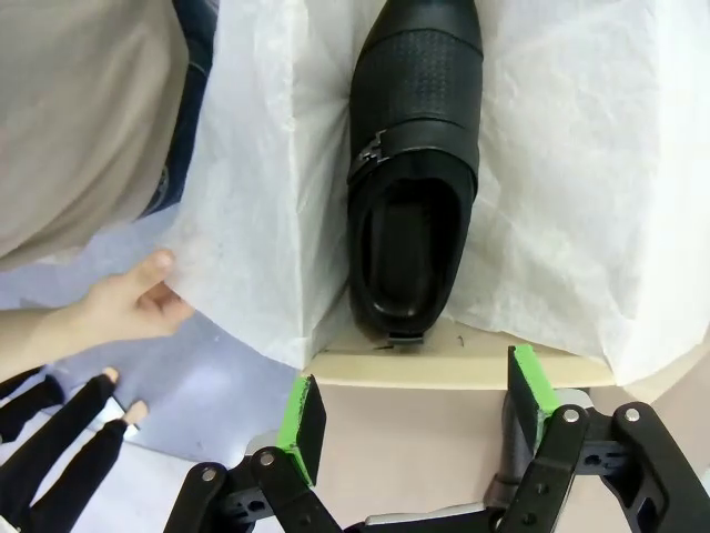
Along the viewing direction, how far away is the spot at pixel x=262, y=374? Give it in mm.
The depth is 1456 mm.
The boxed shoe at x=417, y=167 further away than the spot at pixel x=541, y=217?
No.
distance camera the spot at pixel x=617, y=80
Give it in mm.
Estimated at 177 mm.
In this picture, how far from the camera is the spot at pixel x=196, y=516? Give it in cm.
I'd say 7.8 cm.
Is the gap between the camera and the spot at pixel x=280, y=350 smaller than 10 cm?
No.
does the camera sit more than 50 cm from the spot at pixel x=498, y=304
No.
